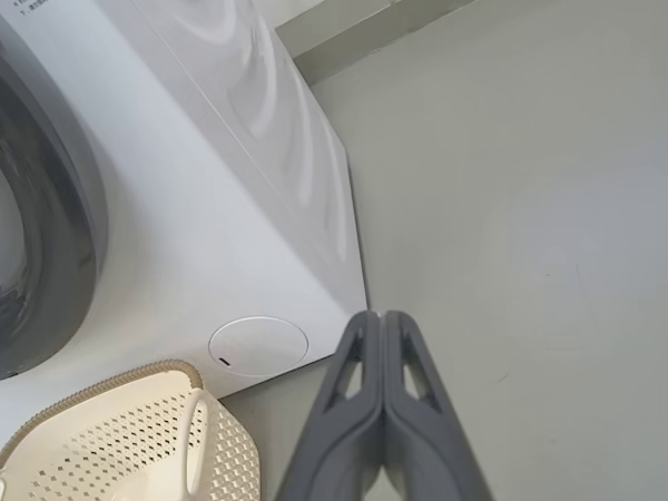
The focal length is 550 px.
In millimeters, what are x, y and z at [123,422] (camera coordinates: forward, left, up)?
(621, 234, -191)

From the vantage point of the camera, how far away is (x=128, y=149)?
0.418 m

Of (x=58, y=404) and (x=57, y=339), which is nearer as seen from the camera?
(x=57, y=339)

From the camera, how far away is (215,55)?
0.502 metres

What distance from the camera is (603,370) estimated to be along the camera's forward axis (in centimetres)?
45.7

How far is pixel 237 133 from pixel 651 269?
0.401 m

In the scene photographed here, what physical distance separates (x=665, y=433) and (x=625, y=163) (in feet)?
1.037

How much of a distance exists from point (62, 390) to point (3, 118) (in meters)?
0.371

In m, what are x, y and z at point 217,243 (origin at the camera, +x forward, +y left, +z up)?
(0.488, 0.102, 0.007)

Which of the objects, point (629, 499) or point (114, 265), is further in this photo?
point (114, 265)

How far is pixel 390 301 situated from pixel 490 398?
7.08 inches

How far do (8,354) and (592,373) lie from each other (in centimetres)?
51.9

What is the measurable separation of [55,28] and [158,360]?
13.86 inches

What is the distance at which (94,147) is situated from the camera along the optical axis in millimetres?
414

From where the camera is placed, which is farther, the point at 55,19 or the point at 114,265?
the point at 114,265

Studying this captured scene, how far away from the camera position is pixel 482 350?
0.534 m

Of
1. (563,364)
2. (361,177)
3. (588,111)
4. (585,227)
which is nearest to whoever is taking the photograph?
(563,364)

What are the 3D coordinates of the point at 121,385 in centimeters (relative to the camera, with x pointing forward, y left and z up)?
(58.7, 22.2, -14.2)

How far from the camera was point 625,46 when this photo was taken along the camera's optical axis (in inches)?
28.59

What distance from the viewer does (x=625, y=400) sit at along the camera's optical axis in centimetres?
43.2

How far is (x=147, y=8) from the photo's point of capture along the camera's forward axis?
41.2cm

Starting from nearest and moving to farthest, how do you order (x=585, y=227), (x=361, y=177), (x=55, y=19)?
(x=55, y=19)
(x=585, y=227)
(x=361, y=177)

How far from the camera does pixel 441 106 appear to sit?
33.78 inches
